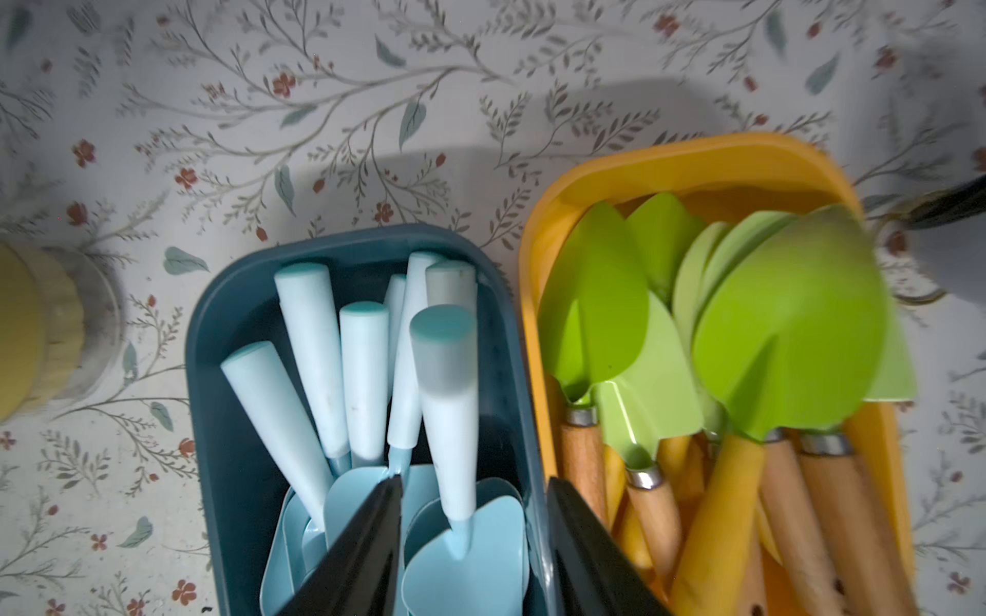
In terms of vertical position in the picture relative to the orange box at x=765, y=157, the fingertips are further down.
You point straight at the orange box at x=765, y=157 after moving 144mm right and 71mm up.
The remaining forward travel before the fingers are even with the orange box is 125mm.
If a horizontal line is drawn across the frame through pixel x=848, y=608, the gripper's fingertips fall above it.
